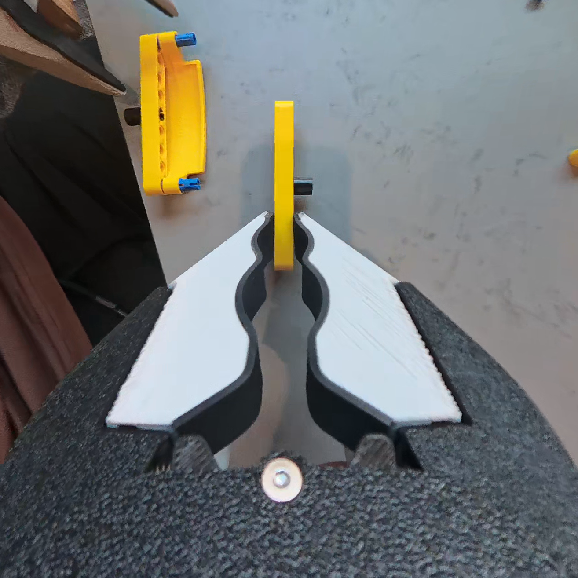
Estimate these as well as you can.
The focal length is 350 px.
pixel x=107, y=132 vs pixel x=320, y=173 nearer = pixel x=320, y=173
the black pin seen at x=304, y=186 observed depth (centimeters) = 14.5
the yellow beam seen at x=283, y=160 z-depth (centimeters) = 14.2
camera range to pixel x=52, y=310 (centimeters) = 24.0
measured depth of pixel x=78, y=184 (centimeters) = 27.2
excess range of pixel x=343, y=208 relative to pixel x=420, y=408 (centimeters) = 8.6
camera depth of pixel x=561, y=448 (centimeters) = 6.4
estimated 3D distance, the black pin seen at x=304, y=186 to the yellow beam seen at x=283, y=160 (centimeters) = 1.4
